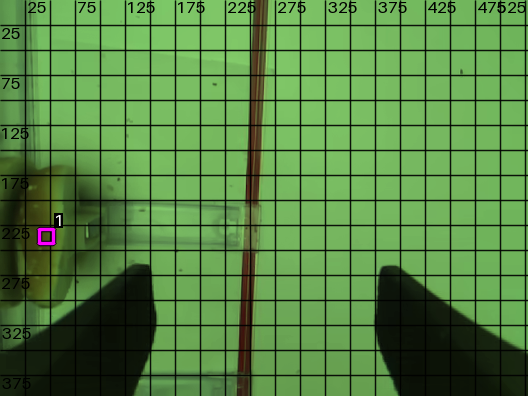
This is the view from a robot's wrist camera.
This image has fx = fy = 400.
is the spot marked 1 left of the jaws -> yes
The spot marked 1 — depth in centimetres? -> 22.3
